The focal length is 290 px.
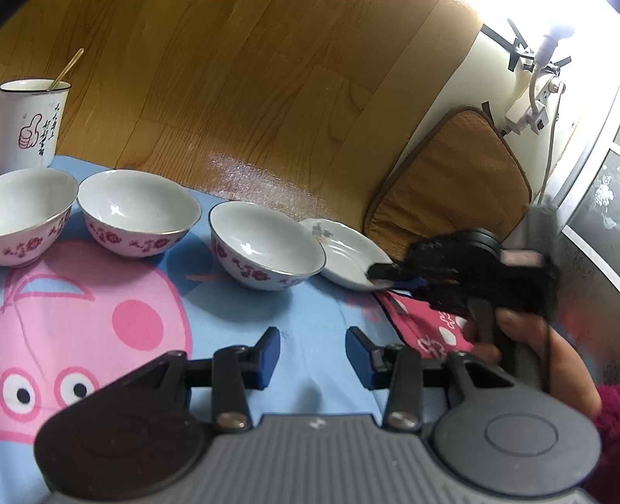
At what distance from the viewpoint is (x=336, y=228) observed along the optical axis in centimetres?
33.8

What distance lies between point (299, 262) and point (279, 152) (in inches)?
7.79

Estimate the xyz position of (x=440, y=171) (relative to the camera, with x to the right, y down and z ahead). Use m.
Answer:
(0.192, -0.148, 0.406)

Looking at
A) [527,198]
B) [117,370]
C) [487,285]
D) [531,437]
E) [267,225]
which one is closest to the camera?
[531,437]

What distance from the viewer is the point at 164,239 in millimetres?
148

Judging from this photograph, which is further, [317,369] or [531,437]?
[317,369]

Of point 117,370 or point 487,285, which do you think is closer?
point 117,370

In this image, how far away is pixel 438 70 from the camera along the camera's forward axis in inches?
12.24

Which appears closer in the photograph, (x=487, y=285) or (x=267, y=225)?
(x=487, y=285)

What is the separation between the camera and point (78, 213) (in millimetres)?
162

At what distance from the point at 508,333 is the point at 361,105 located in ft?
1.039

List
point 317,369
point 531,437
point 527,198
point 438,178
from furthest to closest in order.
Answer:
point 527,198 > point 438,178 > point 317,369 > point 531,437

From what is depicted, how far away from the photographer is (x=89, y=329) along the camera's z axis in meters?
0.111

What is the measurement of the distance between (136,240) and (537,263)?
25.6 centimetres

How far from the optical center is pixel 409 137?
0.381m

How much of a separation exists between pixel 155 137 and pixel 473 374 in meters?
0.361

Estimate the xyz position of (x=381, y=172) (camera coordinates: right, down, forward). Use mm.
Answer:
(97, -140, 410)

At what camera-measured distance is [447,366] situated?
0.089 m

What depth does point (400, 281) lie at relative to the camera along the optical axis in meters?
0.266

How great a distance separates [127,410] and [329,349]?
0.153 meters

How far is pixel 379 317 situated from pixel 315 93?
0.893 ft

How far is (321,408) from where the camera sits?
0.493 feet

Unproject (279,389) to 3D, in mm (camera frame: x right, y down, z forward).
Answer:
(-21, 68, 149)
